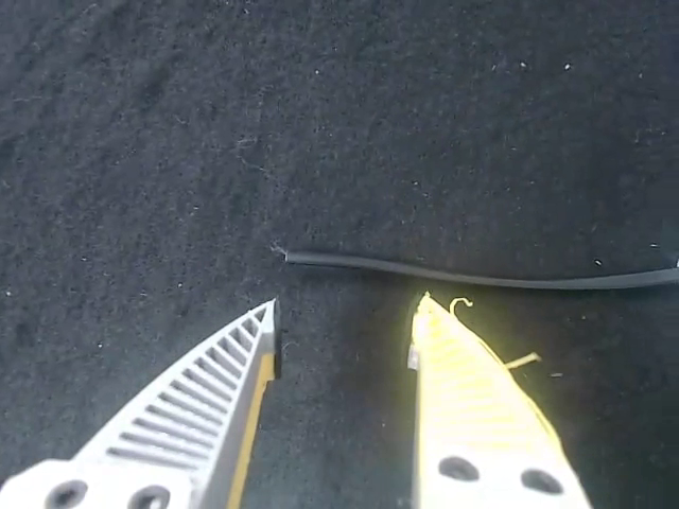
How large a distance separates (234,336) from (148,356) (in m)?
0.068

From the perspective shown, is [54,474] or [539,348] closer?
[54,474]

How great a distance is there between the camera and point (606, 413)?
15.3cm

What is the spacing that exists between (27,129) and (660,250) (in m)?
0.226

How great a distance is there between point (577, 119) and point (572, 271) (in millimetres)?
53

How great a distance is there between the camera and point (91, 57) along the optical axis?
0.594 ft

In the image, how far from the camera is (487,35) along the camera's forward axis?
6.86 inches

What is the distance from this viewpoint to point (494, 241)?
16.3 centimetres

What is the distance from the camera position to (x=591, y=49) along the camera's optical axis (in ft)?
0.563

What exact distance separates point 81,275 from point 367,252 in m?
0.101

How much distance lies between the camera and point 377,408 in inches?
6.21

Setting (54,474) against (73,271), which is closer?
(54,474)

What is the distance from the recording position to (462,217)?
16.5 centimetres

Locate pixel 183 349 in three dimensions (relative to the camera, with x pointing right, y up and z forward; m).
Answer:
(-0.049, -0.035, 0.165)

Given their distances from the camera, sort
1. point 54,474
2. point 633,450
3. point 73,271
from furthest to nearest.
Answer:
point 73,271 → point 633,450 → point 54,474

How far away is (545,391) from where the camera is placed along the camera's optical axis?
15.5cm

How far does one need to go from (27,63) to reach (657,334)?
24.1 cm

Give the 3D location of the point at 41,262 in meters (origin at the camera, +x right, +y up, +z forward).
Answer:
(-0.101, -0.005, 0.172)

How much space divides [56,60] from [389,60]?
0.124m

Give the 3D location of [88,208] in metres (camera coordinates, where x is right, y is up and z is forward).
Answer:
(-0.085, 0.014, 0.174)

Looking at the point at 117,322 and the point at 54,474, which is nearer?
the point at 54,474

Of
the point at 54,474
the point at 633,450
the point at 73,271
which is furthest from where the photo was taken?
the point at 73,271

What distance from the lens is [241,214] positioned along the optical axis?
0.558 ft
